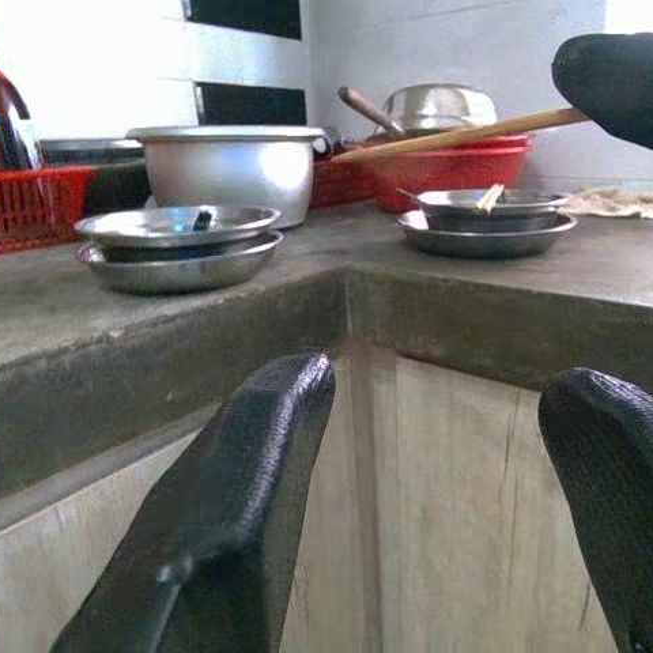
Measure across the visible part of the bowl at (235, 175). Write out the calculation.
Real size ~ 19.6 cm
Opposite edges: (149, 174), (312, 177)
Apparent size = sqrt((312 - 149)**2 + (177 - 174)**2) = 163 px
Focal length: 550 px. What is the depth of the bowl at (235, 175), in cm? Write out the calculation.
Distance = focal length * real size / apparent size = 550 * 19.6 / 163 = 66.1 cm
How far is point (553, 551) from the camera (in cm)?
49.6
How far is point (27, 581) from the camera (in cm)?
33.1
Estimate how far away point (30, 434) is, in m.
0.315
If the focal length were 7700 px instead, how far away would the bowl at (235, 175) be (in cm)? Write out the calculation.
Distance = focal length * real size / apparent size = 7700 * 19.6 / 163 = 925.9 cm
